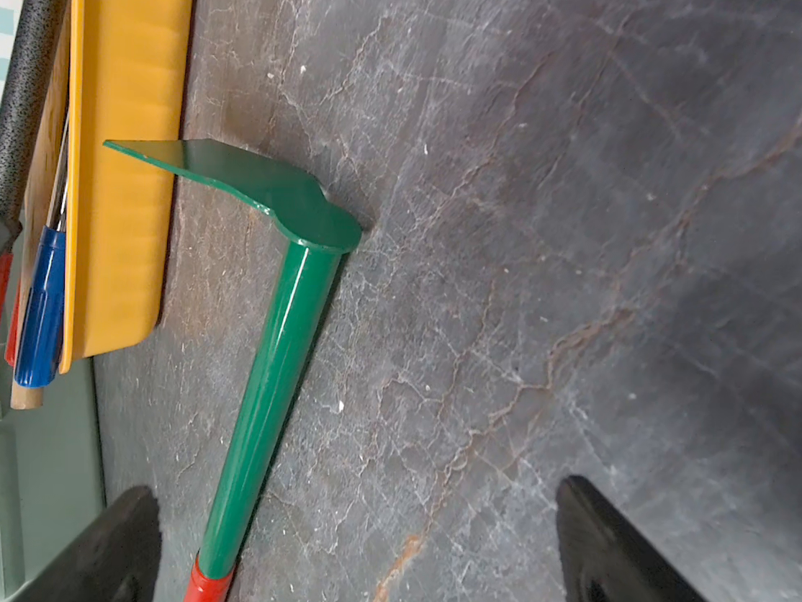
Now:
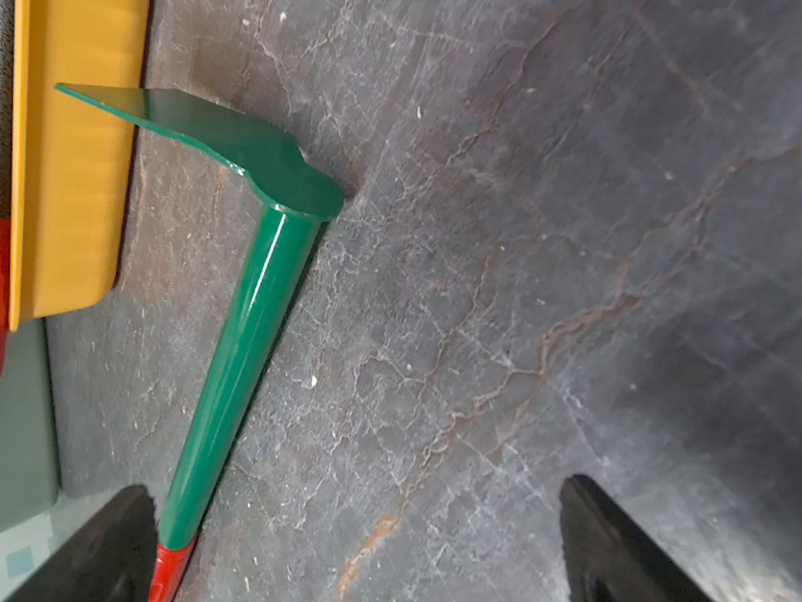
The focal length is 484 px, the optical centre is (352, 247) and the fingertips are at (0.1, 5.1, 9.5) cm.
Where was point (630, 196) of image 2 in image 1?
[617, 217]
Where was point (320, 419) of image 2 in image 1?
[348, 443]
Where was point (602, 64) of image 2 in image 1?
[584, 99]
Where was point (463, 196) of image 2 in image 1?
[468, 224]
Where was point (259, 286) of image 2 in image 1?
[286, 316]
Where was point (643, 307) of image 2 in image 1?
[636, 319]
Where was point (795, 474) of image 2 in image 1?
[787, 473]
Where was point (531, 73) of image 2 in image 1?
[522, 109]
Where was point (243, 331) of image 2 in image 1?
[274, 360]
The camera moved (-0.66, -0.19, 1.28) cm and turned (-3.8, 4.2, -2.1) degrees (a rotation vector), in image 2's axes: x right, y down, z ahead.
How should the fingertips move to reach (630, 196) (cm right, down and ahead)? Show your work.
In image 1: (617, 217)
Lens distortion: small
Without the rotation = (617, 217) rotated by (3.8, -4.2, 2.1) degrees = (575, 195)
Parallax in x = 575 - 630 = -55 px
Pixels from centre = 575 - 352 = 223 px
Depth = (focal length * move right - pixels from centre * move ahead) / parallax = (484 * (-0.66) - 223 * 1.28) / (-55) = (-319.44 - 285.44) / (-55) = -604.88 / (-55) = 11.0 cm
Right of the camera = (x - centre x) * depth / focal length = (630 - 352) * 11.0 / 484 = 6.3 cm
Down from the camera = (y - centre y) * depth / focal length = (196 - 247) * 11.0 / 484 = -1.2 cm
From the fingertips = (right, down, depth) - fingertips = (6.3, -1.2, 11.0) - (0.1, 5.1, 9.5) = (6.2, -6.3, 1.5) cm
Between the fingers? no
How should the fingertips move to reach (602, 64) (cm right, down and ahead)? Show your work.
In image 1: (584, 99)
Lens distortion: small
Without the rotation = (584, 99) rotated by (3.8, -4.2, 2.1) degrees = (552, 77)
Parallax in x = 552 - 602 = -50 px
Pixels from centre = 552 - 352 = 200 px
Depth = (focal length * move right - pixels from centre * move ahead) / parallax = (484 * (-0.66) - 200 * 1.28) / (-50) = (-319.44 - 256) / (-50) = -575.44 / (-50) = 11.5 cm
Right of the camera ~ 5.9 cm
Down from the camera ~ -4.0 cm
From the fingertips = (right, down, depth) - fingertips = (5.9, -4.0, 11.5) - (0.1, 5.1, 9.5) = (5.8, -9.1, 2.0) cm
Between the fingers? no
